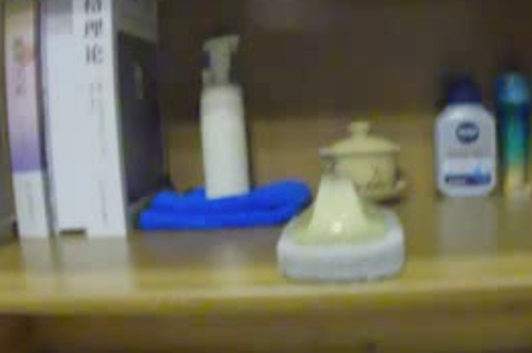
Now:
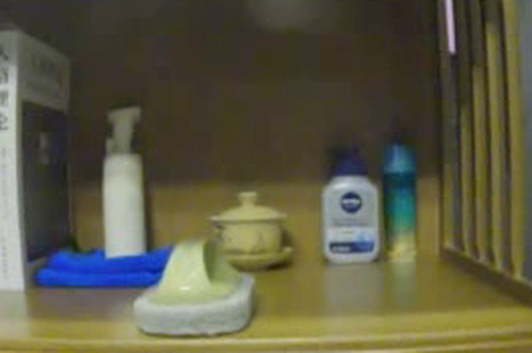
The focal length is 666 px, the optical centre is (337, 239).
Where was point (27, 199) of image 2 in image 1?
[126, 137]
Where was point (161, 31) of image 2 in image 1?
out of view
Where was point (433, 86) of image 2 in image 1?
out of view
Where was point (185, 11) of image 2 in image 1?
out of view
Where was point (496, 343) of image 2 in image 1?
out of view
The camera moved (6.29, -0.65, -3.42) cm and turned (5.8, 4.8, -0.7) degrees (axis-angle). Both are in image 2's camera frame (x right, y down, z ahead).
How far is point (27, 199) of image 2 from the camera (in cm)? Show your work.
In image 1: (126, 137)
Lens distortion: too large to triangulate
Estimated depth ≈ 57.4 cm
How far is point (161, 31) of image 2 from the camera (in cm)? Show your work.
In image 1: out of view, so can't triangulate
Estimated depth ≈ 70.8 cm
